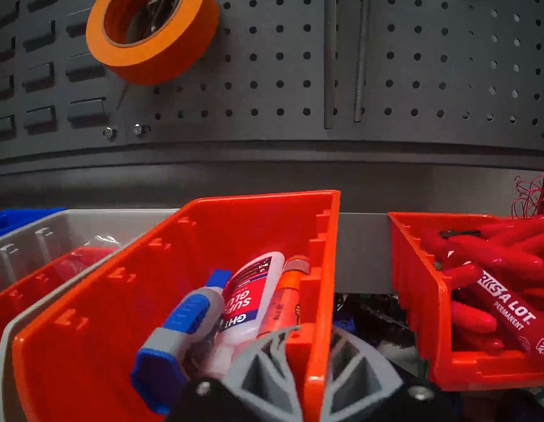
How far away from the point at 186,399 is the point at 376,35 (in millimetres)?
310

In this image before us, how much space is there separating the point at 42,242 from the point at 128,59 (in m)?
0.187

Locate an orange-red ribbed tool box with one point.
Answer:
[110,328]

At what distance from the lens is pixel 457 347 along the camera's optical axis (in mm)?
144

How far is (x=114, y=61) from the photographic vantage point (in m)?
0.250

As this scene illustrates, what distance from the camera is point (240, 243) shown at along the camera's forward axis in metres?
0.205

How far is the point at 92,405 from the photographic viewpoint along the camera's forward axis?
0.344ft

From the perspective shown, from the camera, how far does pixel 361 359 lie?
0.081 m

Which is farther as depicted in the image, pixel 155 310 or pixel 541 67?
pixel 541 67

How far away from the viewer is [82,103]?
331 millimetres

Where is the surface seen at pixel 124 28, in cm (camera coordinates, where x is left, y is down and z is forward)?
(14.3, -17.5, 28.6)

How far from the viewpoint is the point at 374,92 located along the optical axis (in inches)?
10.99

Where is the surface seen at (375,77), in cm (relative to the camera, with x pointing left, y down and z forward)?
(-9.4, -12.6, 27.6)

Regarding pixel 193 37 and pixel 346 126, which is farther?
pixel 346 126

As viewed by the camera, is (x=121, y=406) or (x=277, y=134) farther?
(x=277, y=134)

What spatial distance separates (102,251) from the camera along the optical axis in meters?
0.303

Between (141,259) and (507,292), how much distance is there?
0.197 meters

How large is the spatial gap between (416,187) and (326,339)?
13.31 inches

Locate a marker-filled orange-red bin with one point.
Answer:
[500,328]
